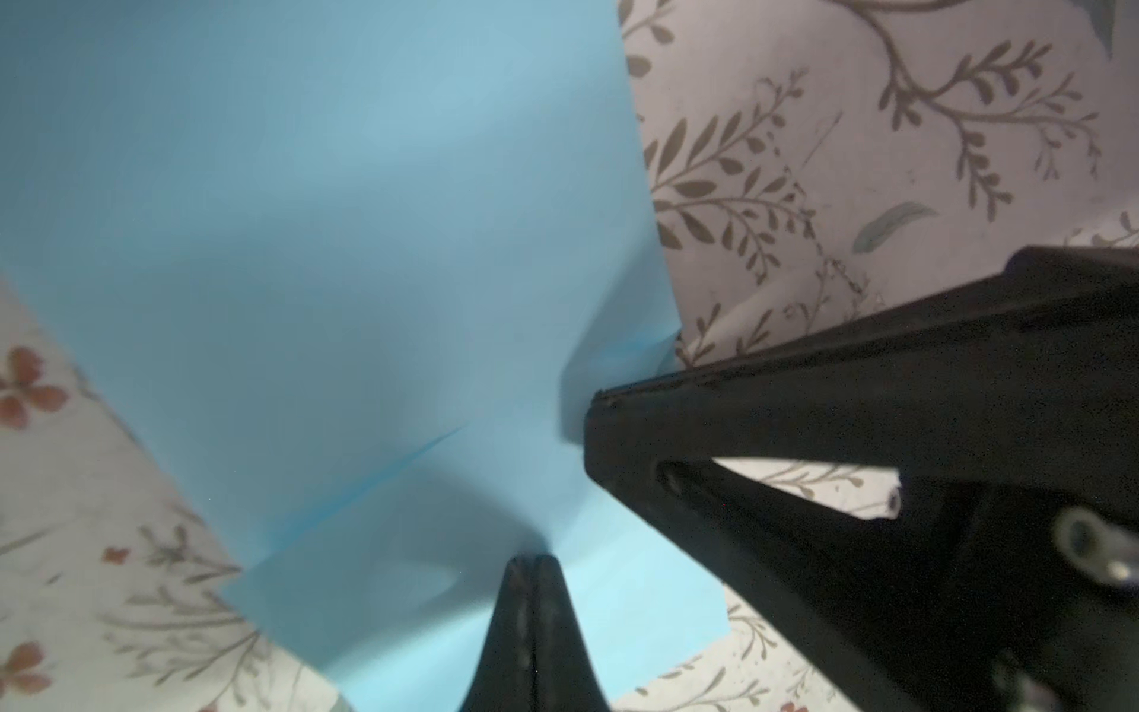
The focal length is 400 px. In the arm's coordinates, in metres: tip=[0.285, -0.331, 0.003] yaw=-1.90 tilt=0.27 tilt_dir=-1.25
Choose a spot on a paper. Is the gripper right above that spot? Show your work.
Paper: at (369, 247)
Going straight down, the gripper lands at: (529, 571)
Error right in the picture ≈ -0.028 m
Error up in the picture ≈ 0.072 m
Picture right, in the arm's axes = (cos(yaw), sin(yaw)) = (cos(-1.90), sin(-1.90)) = (-0.323, -0.946)
Picture up, in the arm's axes = (-sin(yaw), cos(yaw)) = (0.946, -0.323)
Move = error right * picture right + error up * picture up = -0.028 * (-0.323, -0.946) + 0.072 * (0.946, -0.323) = (0.077, 0.003) m
Goal = tip + move = (0.285, -0.331) + (0.077, 0.003) = (0.362, -0.328) m
Length of the move = sqrt(0.077^2 + 0.003^2) = 0.077 m
Lined up (within 0.02 m)? 0.077 >= 0.02, so no
